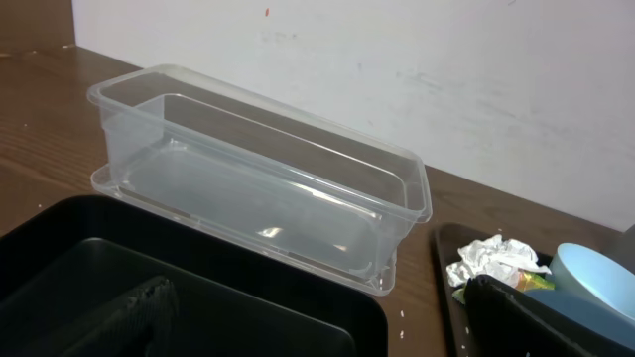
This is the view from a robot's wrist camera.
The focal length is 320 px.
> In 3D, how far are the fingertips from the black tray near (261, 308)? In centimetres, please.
About 19.6 cm from the black tray near (261, 308).
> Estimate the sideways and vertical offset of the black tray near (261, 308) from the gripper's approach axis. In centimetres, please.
Aligning the claw with the black tray near (261, 308) in the gripper frame takes 4.8 cm left and 14.4 cm down.
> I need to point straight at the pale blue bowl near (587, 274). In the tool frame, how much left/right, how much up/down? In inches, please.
The in-plane displacement from the gripper axis to the pale blue bowl near (587, 274) amounts to 12.8 in right and 7.9 in down.
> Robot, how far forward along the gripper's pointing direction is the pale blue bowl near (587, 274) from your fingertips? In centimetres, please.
About 22.7 cm.
